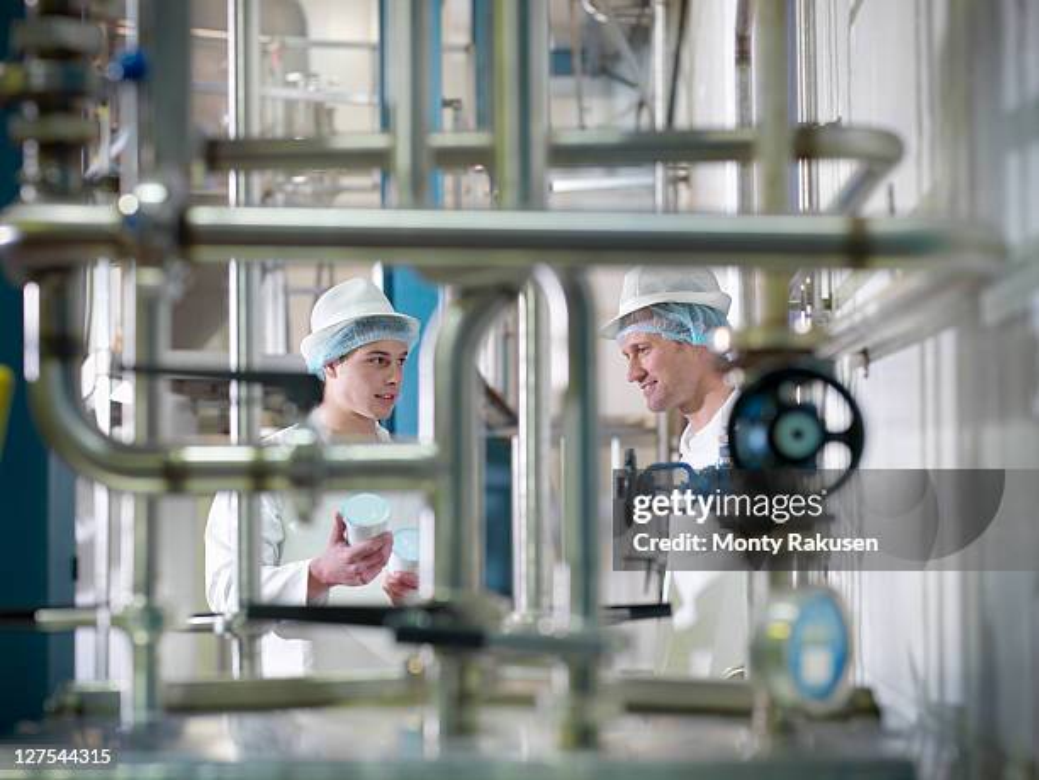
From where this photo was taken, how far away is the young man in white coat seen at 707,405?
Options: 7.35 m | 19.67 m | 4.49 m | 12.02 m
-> 4.49 m
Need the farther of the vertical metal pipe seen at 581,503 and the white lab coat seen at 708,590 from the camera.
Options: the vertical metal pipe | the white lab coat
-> the white lab coat
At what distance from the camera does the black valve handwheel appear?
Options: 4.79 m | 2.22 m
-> 2.22 m
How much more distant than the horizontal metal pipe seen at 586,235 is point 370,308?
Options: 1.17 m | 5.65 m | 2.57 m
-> 2.57 m
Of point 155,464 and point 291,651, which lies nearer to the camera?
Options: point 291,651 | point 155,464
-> point 155,464
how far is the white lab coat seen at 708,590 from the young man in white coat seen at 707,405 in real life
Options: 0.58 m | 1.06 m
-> 0.58 m
